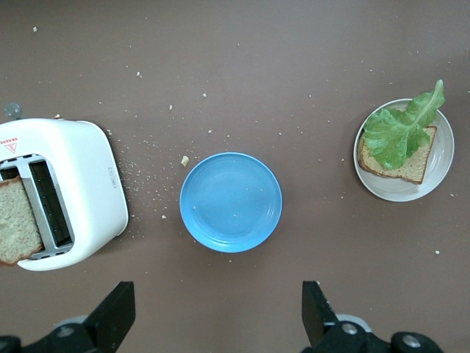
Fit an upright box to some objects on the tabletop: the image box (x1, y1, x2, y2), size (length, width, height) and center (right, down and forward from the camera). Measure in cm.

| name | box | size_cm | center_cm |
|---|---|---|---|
| blue plate | [180, 152, 282, 253] | [19.2, 19.2, 1.8] | [-0.8, 5.1, 56.4] |

